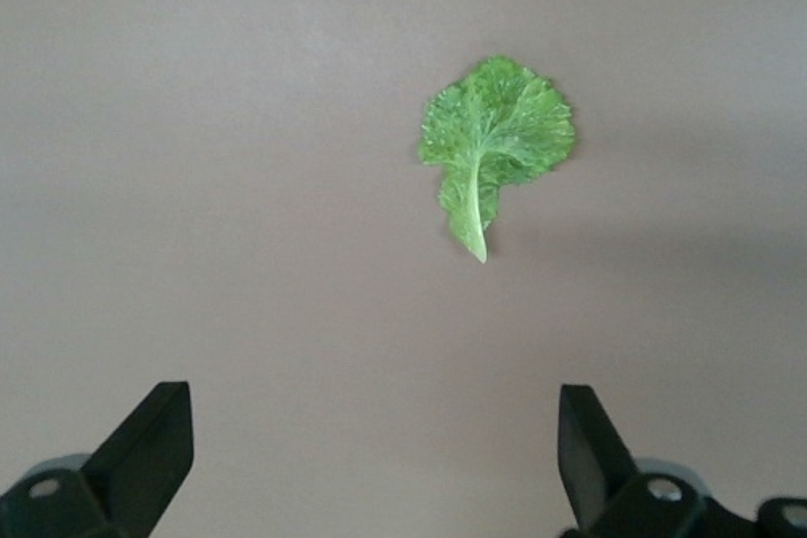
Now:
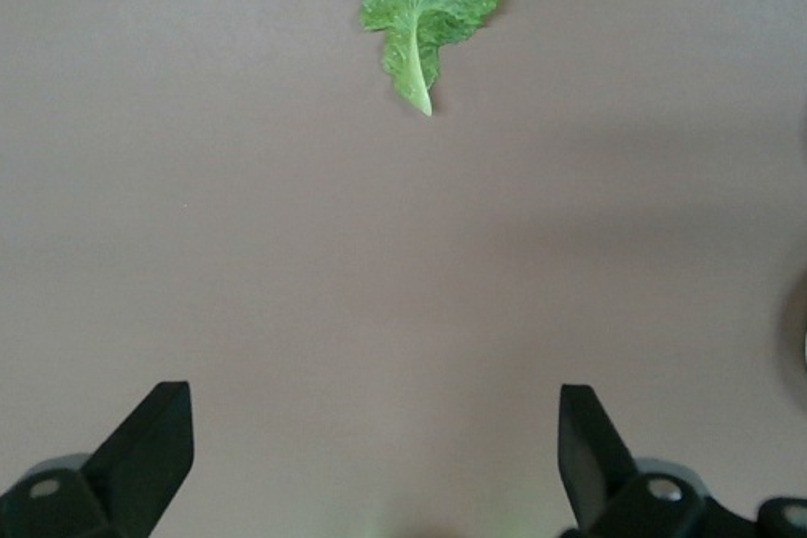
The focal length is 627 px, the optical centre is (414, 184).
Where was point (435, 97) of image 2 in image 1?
[491, 238]
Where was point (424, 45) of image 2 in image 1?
[484, 185]
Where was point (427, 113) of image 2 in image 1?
[481, 258]
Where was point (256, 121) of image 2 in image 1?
[299, 242]
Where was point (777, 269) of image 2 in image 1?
out of view
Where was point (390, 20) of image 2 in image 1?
[451, 157]
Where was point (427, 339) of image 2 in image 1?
[458, 487]
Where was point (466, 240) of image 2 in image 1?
[509, 390]
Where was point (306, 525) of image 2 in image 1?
out of view
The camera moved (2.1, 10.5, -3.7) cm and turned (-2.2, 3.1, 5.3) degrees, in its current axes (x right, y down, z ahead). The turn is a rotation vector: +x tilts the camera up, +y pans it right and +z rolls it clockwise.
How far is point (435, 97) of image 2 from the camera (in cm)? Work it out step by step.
Match in image 1: (491, 238)
Lens distortion: small
Without the rotation = (491, 238) rotated by (2.2, -3.1, -5.3) degrees = (460, 208)
Shift in y = 208 - 97 = 111 px
Pixels from centre = 208 - 184 = 24 px
Depth = (focal length × move down - pixels from centre × move ahead) / shift = (627 × 10.5 - 24 × (-3.7)) / 111 = (6583.5 - (-88.8)) / 111 = 6672.3 / 111 = 60.1 cm
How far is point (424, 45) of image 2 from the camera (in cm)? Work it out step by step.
Match in image 1: (484, 185)
Lens distortion: small
Without the rotation = (484, 185) rotated by (2.2, -3.1, -5.3) degrees = (449, 156)
Shift in y = 156 - 45 = 111 px
Pixels from centre = 156 - 184 = -28 px
Depth = (focal length × move down - pixels from centre × move ahead) / shift = (627 × 10.5 - (-28) × (-3.7)) / 111 = (6583.5 - 103.6) / 111 = 6479.9 / 111 = 58.4 cm
